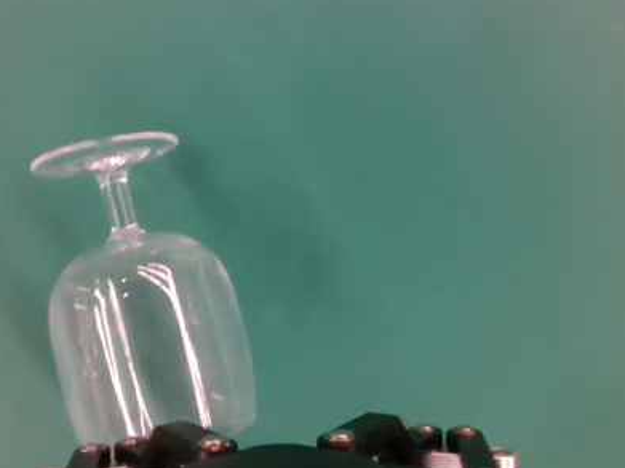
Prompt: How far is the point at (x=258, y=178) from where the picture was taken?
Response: Approximately 379 millimetres

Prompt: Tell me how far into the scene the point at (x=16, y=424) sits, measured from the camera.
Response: Approximately 375 millimetres

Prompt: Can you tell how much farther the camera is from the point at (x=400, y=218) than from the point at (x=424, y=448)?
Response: Approximately 236 millimetres

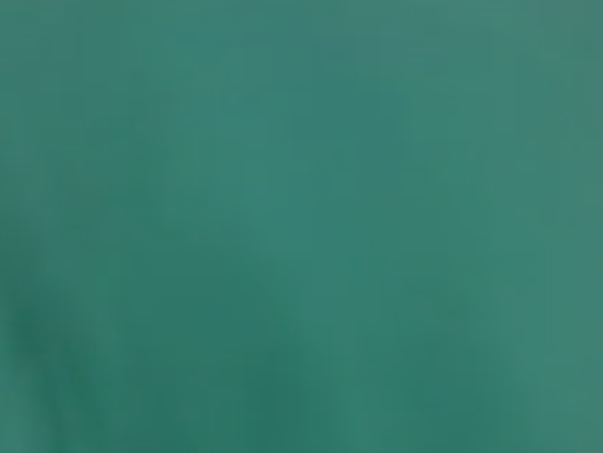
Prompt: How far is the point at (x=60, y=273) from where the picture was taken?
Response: Approximately 450 millimetres

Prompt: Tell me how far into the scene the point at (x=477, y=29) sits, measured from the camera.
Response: Approximately 461 millimetres

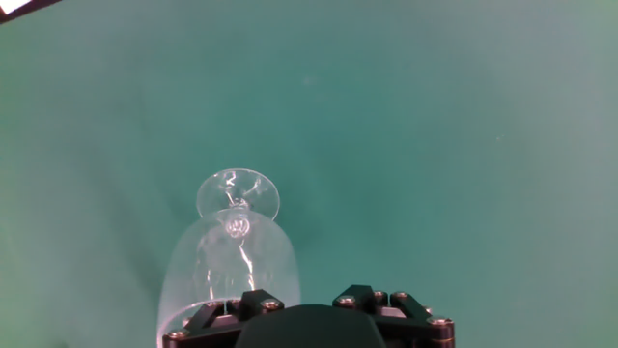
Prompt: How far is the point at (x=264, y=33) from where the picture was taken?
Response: Approximately 399 millimetres

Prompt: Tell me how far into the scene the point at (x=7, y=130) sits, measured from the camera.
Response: Approximately 357 millimetres

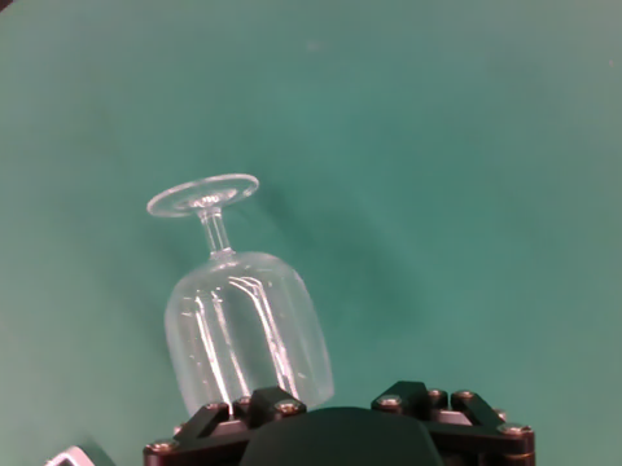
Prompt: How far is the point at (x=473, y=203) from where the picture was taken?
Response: Approximately 384 millimetres

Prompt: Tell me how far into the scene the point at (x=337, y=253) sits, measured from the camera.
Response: Approximately 392 millimetres

